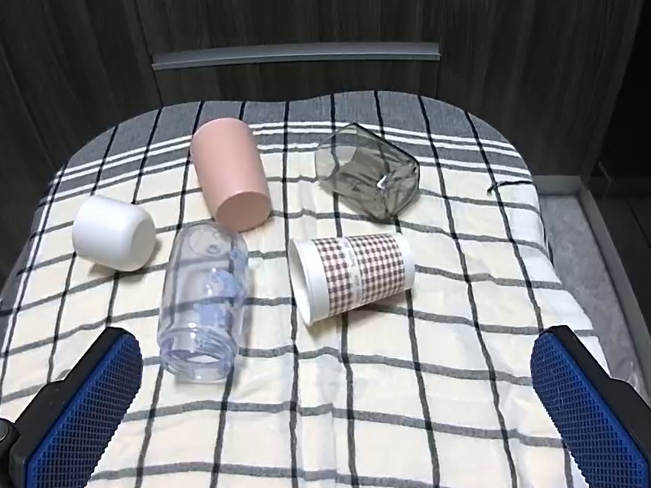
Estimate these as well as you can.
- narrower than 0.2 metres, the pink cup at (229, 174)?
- yes
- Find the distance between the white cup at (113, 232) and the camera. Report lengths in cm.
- roughly 39.2 centimetres
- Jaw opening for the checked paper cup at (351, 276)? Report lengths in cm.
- roughly 5.8 centimetres
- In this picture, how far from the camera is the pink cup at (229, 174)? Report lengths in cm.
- roughly 44.4 centimetres
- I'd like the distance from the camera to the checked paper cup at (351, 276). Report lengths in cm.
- roughly 35.5 centimetres
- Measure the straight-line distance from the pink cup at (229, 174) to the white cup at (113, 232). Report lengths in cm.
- roughly 12.4 centimetres
